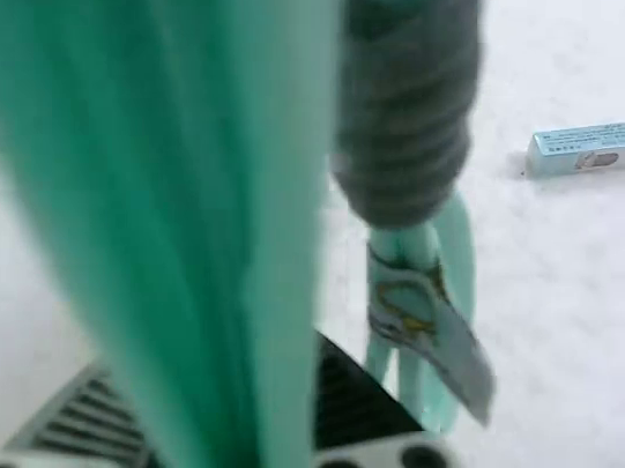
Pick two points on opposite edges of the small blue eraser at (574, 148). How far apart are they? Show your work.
Actual size ≈ 2.1 cm
Edge pixels: (572, 128), (577, 172)
Size in the image = √((577 − 572)² + (172 − 128)²) = 44 px
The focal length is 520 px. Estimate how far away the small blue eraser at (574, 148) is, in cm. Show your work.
Distance = focal length × actual size / size in the image = 520 × 2.1 / 44 = 24.8 cm
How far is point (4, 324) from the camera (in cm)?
27.0
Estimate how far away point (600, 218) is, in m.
0.237
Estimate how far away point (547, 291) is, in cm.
22.3
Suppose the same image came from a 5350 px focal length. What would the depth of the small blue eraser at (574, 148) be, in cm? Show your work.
Distance = focal length × actual size / size in the image = 5350 × 2.1 / 44 = 255.3 cm
